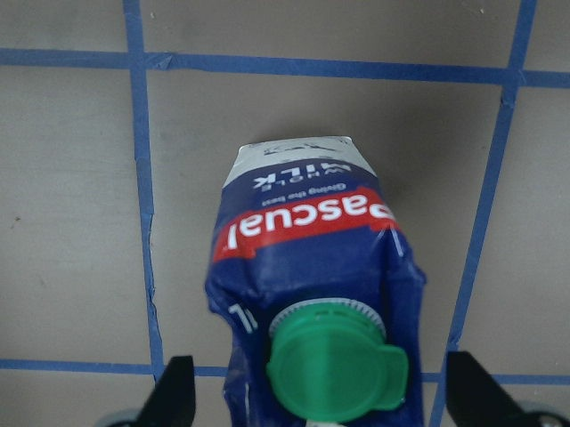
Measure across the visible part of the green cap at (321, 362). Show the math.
True span ≈ 3.5 cm
Opposite edges: (269, 362), (407, 362)
Apparent span = 407 - 269 = 138 px
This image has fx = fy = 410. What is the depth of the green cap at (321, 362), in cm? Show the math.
Depth = focal length * true span / apparent span = 410 * 3.5 / 138 = 10.4 cm
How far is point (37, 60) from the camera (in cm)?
25.8
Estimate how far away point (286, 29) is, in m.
0.252
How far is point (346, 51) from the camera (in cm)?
25.7
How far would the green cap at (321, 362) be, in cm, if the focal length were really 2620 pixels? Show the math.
Depth = focal length * true span / apparent span = 2620 * 3.5 / 138 = 66.4 cm
